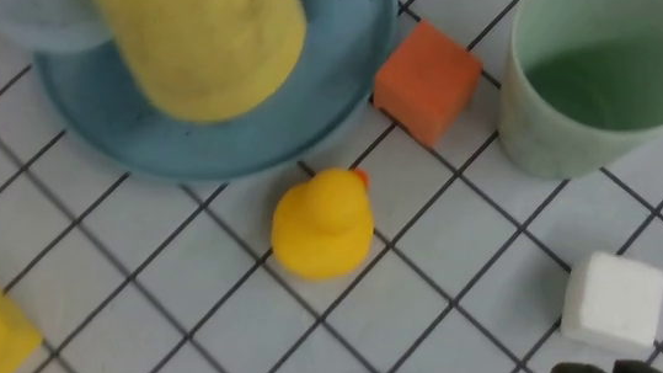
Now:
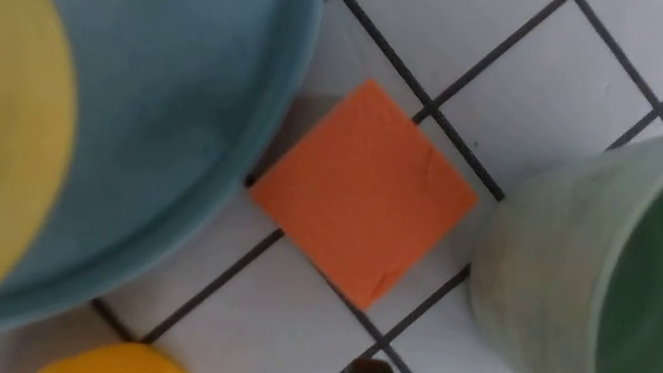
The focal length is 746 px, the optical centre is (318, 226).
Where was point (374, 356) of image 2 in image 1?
[454, 181]
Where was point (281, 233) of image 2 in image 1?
[392, 126]
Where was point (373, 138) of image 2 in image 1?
[427, 48]
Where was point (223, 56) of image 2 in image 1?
[352, 45]
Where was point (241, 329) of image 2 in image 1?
[379, 175]
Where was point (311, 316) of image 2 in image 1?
[416, 165]
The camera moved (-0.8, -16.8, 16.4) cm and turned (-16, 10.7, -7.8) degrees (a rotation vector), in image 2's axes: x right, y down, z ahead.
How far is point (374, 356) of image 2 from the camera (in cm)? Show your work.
In image 1: (454, 181)
Lens distortion: small
With the camera's turn undone = (454, 181) rotated by (16, -10.7, 7.8) degrees = (336, -24)
Parallax in y = -24 - 356 = -380 px
Pixels from centre = -24 - 226 = -250 px
Depth = (focal length · move down - pixels from centre · move ahead) / parallax = (746 · (-16.8) - (-250) · 16.4) / (-380) = (-12532.8 - (-4100)) / (-380) = -8432.8 / (-380) = 22.2 cm
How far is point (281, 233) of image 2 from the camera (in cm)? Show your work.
In image 1: (392, 126)
Lens distortion: small
With the camera's turn undone = (392, 126) rotated by (16, -10.7, 7.8) degrees = (281, -97)
Parallax in y = -97 - 233 = -330 px
Pixels from centre = -97 - 226 = -323 px
Depth = (focal length · move down - pixels from centre · move ahead) / parallax = (746 · (-16.8) - (-323) · 16.4) / (-330) = (-12532.8 - (-5297.2)) / (-330) = -7235.6 / (-330) = 21.9 cm
